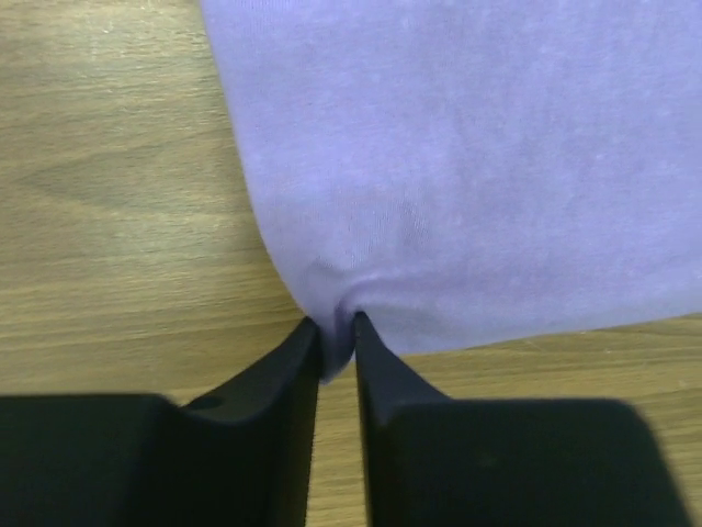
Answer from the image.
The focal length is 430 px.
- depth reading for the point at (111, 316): 5.7 in
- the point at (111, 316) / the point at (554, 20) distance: 6.2 in
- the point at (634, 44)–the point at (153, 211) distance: 5.6 in
